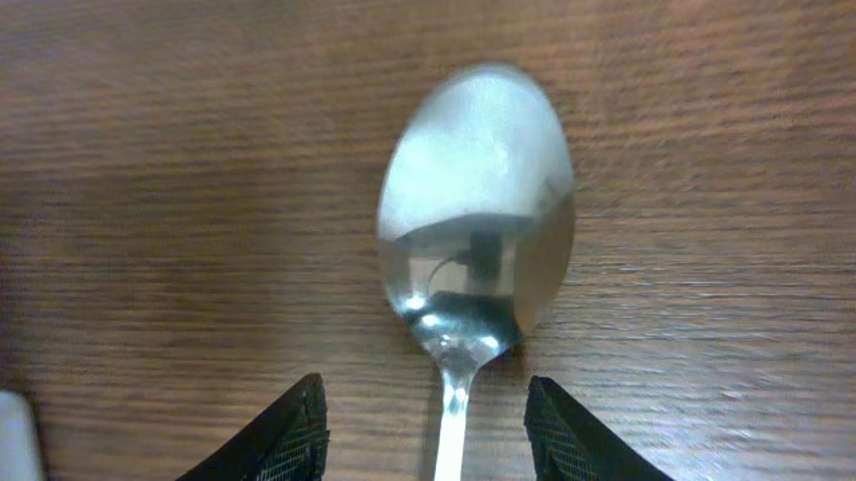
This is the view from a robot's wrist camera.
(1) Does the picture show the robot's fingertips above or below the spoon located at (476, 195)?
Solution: below
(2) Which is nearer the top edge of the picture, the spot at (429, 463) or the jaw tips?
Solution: the jaw tips
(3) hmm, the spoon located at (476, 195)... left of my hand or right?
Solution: right
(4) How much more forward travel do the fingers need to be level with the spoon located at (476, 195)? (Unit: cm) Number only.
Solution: 1.1
